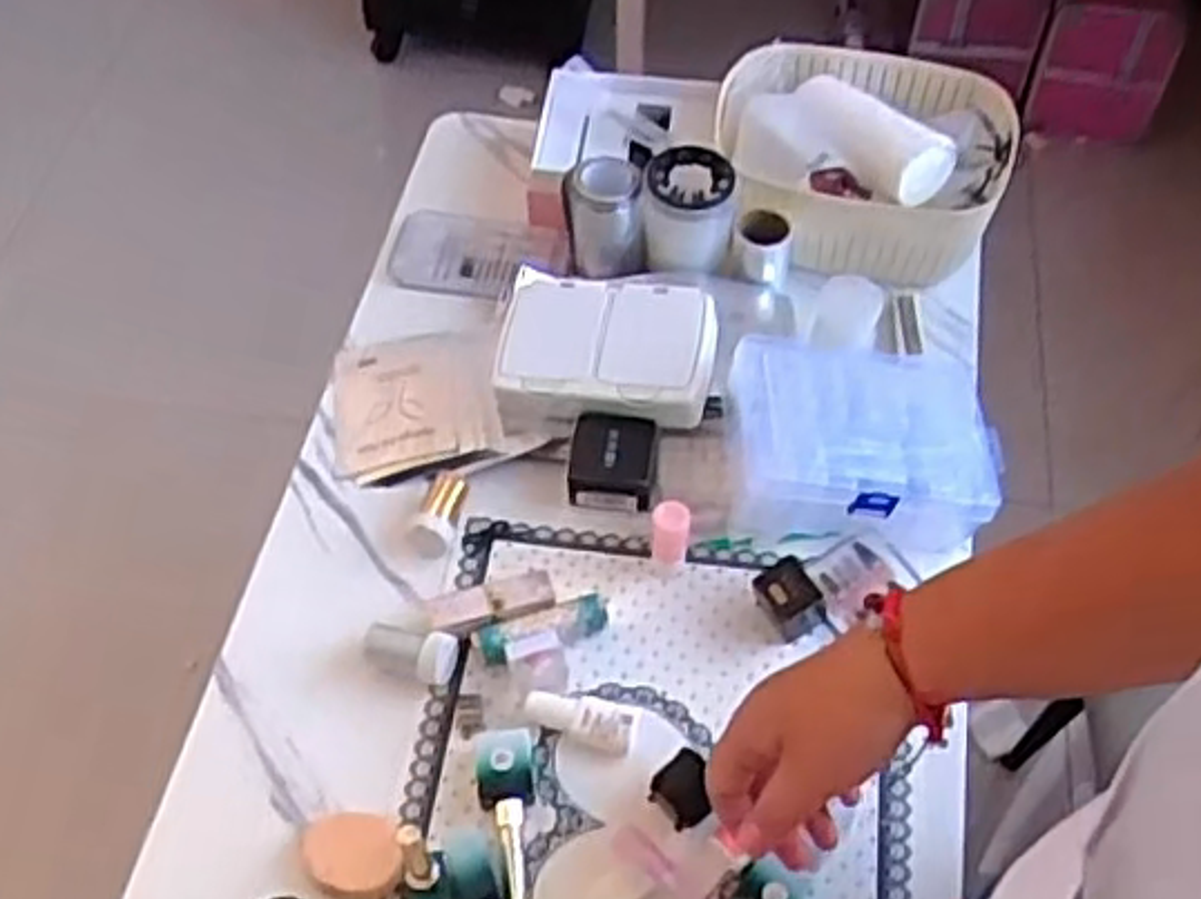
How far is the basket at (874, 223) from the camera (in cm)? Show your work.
Edge pixels: (715, 139), (1021, 139)
Real size ~ 22.5 cm
Size in the image = 1021 - 715 = 306 px
Focal length ~ 1290 px
Depth = focal length * real size / size in the image = 1290 * 22.5 / 306 = 94.9 cm
